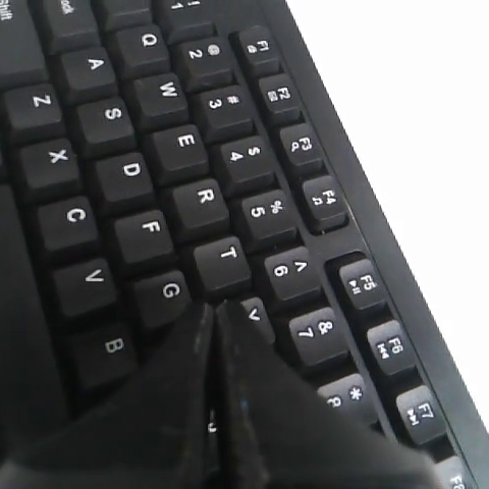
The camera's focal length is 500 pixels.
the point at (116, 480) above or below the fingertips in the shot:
Below
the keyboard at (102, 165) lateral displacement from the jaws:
3.2 centimeters left
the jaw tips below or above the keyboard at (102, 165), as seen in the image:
Below
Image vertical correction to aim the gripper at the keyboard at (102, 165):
Up
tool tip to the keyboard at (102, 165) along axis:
4.4 centimeters
